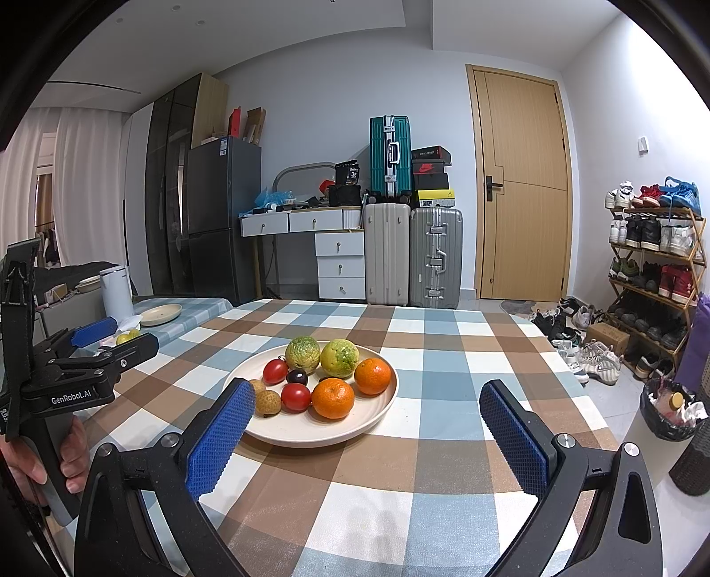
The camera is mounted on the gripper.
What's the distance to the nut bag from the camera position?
I don't see the nut bag anywhere in the frame.

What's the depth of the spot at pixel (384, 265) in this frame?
1.88 m.

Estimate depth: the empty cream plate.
0.85 m.

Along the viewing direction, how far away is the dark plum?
0.31 m.

